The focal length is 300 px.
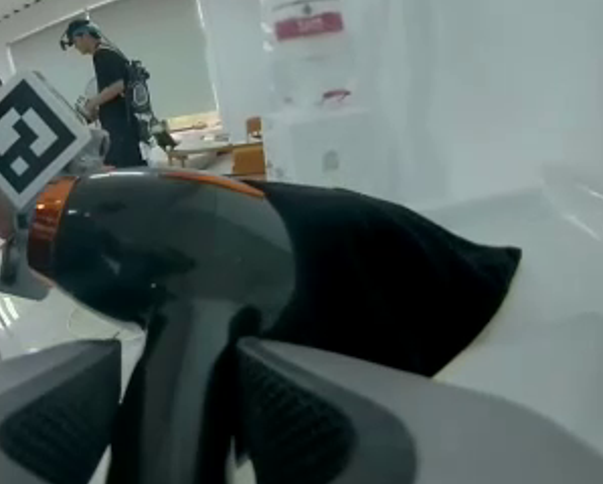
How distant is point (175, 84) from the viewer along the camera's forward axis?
352.8cm

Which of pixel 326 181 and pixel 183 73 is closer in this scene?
pixel 326 181

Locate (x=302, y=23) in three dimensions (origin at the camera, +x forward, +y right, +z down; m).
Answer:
(0.748, 0.046, -0.595)

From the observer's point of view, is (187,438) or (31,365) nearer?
(31,365)

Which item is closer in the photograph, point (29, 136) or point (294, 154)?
point (29, 136)

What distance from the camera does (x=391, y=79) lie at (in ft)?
3.142

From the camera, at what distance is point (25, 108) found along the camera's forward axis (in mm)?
112

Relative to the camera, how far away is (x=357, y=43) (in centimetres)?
86.5

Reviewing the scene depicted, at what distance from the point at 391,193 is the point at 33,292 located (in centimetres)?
113.2

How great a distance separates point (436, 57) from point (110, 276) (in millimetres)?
840

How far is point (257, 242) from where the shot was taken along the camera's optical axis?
0.114m

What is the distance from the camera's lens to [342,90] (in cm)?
88.8

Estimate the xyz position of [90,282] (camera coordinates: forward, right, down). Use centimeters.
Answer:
(9.3, -7.4, 1.8)

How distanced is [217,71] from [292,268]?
4157 mm

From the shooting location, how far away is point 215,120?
387.9 centimetres

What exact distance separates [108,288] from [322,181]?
877 mm

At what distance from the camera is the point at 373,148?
3.121 ft

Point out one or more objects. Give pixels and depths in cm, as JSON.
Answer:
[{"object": "barrel", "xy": [168, 250], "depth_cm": 10.1}]
